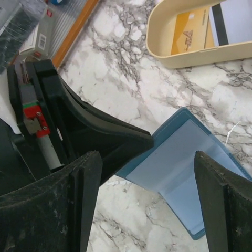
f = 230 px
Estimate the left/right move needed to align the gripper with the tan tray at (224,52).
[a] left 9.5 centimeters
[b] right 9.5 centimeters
[b]
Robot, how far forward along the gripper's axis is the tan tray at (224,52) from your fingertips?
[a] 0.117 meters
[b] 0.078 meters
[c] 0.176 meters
[c]
